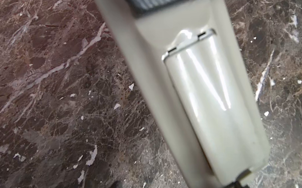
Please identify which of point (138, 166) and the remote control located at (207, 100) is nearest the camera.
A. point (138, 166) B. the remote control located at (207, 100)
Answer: B.
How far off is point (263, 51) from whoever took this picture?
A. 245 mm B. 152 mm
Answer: A.
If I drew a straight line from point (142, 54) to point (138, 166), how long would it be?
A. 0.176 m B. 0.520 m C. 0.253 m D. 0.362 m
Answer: A.
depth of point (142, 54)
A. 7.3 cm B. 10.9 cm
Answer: A.
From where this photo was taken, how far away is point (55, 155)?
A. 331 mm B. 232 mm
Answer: B.
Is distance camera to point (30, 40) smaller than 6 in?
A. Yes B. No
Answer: B.
